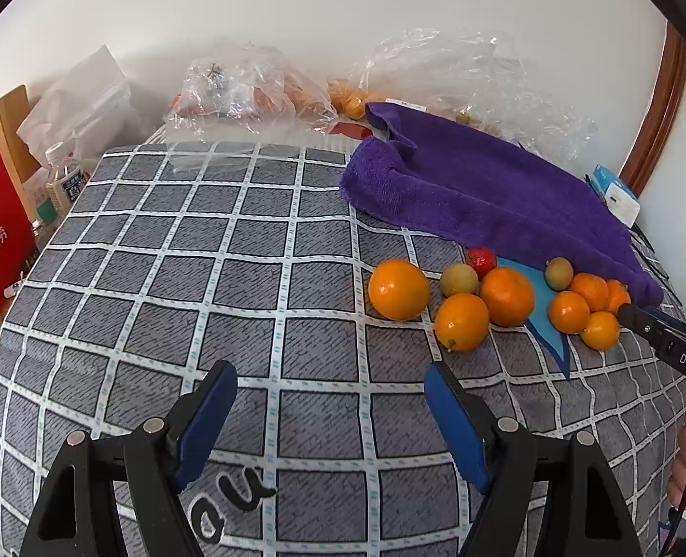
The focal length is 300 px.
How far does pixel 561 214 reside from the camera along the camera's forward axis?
0.29 meters

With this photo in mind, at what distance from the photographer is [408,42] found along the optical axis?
12.56 inches

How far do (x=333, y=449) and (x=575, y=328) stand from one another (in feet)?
0.62

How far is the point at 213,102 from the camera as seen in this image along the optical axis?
0.828 ft

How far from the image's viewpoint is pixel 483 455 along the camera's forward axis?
0.185 feet

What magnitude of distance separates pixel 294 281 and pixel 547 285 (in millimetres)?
207

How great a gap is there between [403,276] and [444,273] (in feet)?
0.14

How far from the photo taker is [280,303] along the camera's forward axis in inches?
6.29

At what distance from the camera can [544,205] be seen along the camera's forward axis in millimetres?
297

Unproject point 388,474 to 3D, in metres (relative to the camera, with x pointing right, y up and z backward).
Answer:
(0.020, -0.084, -0.107)

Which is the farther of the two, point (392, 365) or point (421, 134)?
point (421, 134)

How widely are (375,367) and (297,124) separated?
0.808 ft

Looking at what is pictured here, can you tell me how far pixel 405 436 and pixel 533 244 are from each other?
0.603ft

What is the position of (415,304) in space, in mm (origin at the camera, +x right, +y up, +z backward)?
(38, -13, -153)

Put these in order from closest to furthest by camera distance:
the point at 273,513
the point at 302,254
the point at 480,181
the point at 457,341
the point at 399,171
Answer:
the point at 273,513 → the point at 457,341 → the point at 302,254 → the point at 399,171 → the point at 480,181

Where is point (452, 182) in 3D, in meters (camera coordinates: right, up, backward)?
(0.111, 0.097, -0.276)

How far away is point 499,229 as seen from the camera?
0.20 metres

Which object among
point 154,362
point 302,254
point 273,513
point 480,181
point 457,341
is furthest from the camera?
point 480,181

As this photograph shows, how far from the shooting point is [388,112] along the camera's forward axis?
306 millimetres

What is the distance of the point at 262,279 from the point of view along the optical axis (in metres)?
0.17

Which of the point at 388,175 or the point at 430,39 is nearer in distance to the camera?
the point at 388,175

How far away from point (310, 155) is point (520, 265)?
0.21 metres

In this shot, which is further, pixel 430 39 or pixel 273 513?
pixel 430 39
